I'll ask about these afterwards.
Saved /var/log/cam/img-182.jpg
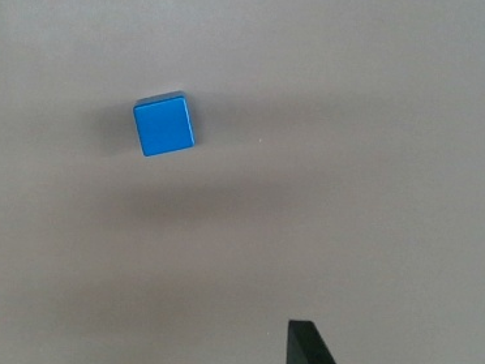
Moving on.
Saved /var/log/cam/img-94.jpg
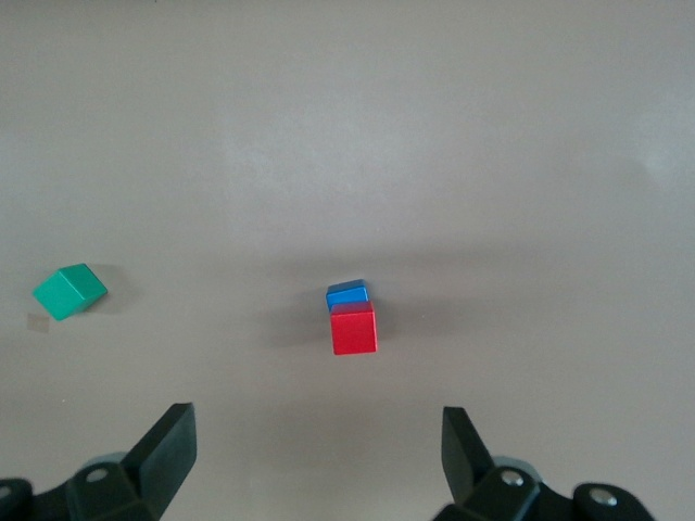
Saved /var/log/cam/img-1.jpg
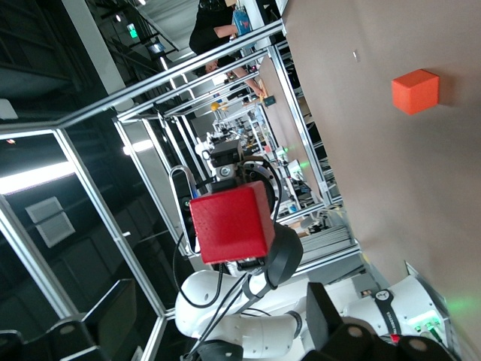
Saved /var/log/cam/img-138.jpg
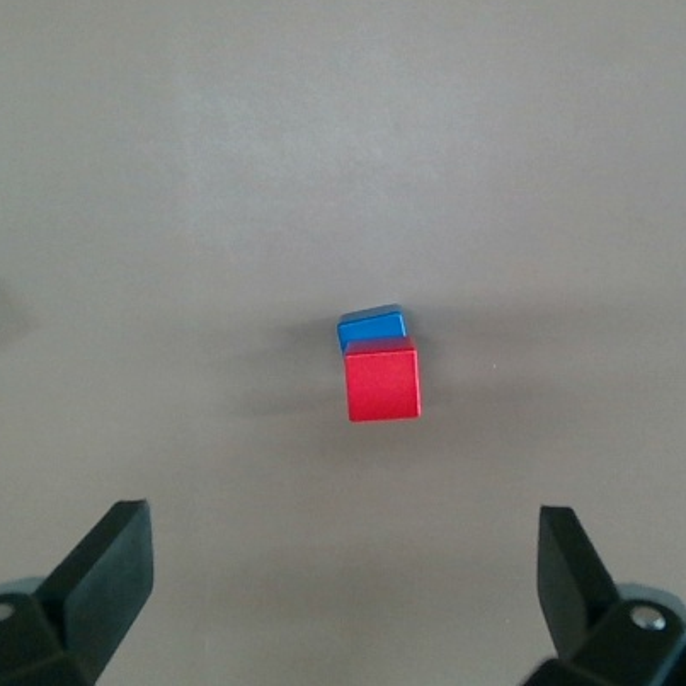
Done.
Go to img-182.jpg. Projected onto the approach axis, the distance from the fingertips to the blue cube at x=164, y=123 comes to 31.7cm.
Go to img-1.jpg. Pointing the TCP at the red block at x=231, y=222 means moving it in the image up.
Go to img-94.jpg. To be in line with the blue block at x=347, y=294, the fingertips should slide 1.1cm to the right.
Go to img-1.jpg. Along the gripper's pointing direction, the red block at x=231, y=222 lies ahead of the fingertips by 7.8cm.
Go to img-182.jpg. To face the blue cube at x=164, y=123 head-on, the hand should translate 0.3cm to the right and 4.6cm up.
